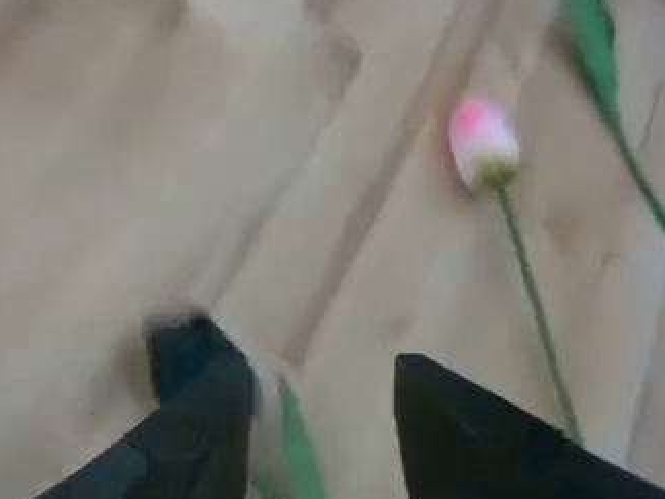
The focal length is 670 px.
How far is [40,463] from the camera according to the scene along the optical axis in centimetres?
20.8

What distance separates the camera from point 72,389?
22.0 cm

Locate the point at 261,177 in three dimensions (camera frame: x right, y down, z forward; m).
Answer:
(-0.031, -0.031, 0.284)

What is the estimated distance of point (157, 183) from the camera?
25.8cm

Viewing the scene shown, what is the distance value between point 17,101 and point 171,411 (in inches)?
7.91

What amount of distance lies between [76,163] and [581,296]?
0.873 feet

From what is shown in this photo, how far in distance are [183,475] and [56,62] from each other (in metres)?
0.229

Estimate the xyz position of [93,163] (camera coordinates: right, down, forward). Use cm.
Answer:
(-9.2, -3.3, 24.7)

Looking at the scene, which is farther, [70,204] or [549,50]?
[549,50]

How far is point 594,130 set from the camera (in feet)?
1.366

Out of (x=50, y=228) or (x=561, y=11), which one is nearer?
(x=50, y=228)

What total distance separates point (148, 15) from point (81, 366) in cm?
15.1

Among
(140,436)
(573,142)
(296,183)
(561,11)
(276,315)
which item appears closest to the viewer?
(140,436)

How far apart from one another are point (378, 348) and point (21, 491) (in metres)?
0.152

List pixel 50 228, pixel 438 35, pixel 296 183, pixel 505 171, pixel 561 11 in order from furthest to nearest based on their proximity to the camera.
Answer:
pixel 561 11
pixel 438 35
pixel 505 171
pixel 296 183
pixel 50 228

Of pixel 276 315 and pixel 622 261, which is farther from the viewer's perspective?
pixel 622 261

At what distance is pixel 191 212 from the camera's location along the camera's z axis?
0.262 meters

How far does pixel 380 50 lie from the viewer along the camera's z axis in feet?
1.125

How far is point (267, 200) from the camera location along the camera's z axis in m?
0.283

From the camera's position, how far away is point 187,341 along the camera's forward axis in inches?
8.43

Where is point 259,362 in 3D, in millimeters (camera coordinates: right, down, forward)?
(-29, 44, 259)

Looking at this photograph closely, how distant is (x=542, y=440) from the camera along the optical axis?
7.7 cm

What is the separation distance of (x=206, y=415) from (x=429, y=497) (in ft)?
0.109
